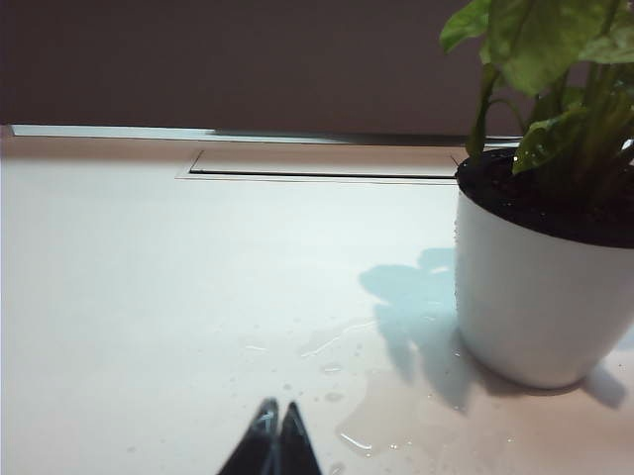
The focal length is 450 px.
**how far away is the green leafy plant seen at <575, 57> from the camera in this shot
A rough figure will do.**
It's 170 mm away.

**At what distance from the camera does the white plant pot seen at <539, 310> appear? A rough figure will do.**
Maybe 254 mm.

